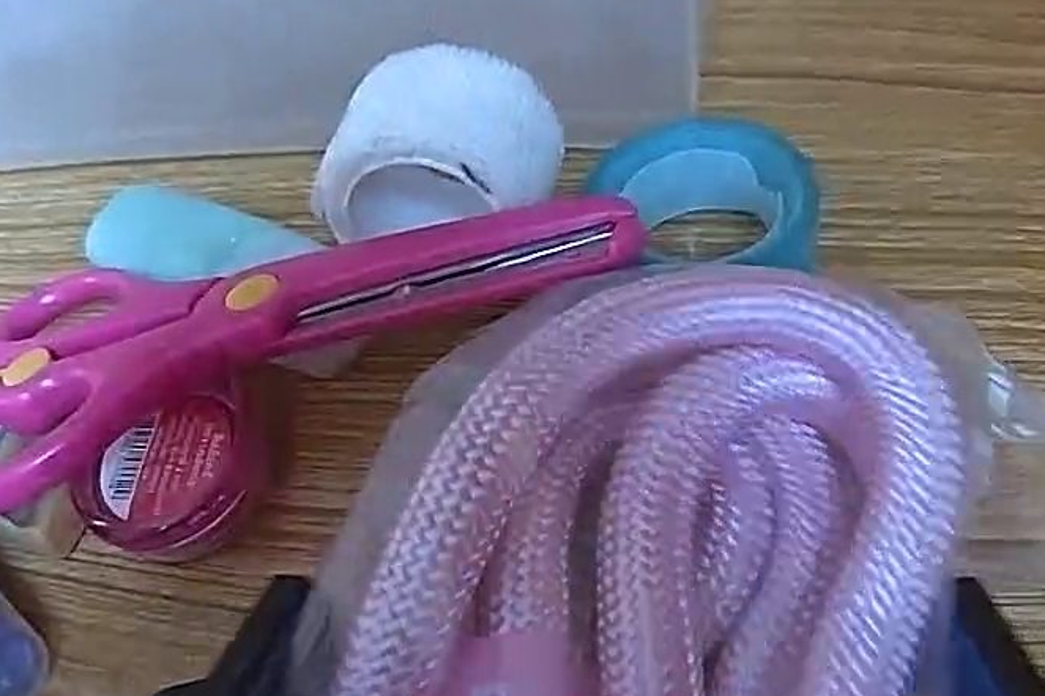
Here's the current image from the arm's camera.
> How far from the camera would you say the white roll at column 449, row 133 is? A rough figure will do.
Approximately 15 cm.
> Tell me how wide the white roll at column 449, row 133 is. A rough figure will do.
Approximately 4 cm.
